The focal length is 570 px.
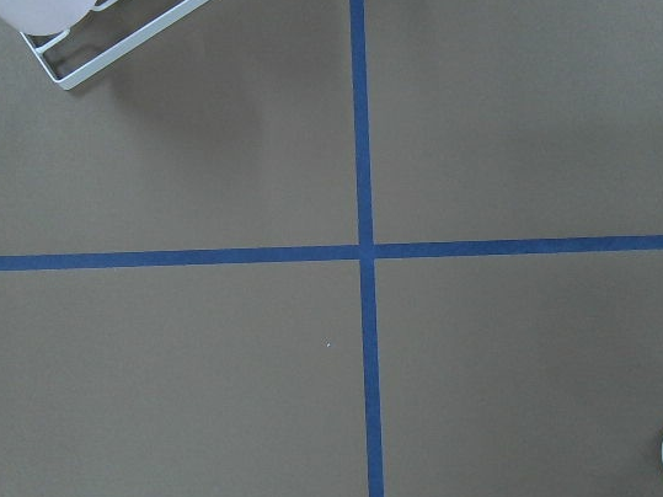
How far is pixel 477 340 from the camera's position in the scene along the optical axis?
0.387 m

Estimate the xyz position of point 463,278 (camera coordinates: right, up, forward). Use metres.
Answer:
(0.089, -0.020, 0.390)

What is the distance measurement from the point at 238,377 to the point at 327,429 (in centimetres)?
7.0

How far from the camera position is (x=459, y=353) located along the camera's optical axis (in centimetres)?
38.6

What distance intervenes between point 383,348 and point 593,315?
0.471ft

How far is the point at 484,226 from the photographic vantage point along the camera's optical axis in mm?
393

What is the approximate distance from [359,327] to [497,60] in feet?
0.685

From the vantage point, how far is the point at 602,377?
385mm

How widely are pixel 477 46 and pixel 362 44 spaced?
81 millimetres

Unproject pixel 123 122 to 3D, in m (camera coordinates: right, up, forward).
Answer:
(-0.145, 0.088, 0.398)

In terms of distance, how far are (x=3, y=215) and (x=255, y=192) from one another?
17.6 centimetres

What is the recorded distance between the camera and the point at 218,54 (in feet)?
1.317

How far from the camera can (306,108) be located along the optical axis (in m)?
0.398

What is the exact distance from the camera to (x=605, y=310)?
389 millimetres

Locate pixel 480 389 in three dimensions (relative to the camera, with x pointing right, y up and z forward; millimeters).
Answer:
(100, -94, 384)

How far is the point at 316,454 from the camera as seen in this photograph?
14.99 inches

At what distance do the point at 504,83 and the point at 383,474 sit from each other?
0.917 ft

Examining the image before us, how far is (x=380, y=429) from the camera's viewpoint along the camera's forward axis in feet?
1.253
